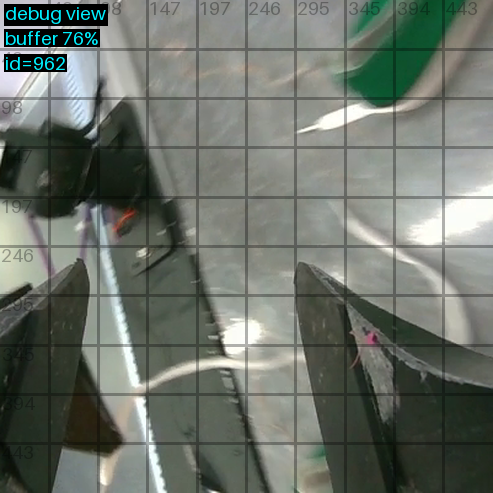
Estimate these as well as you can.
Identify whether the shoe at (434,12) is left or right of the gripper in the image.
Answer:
right
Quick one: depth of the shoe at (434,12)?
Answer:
271 millimeters
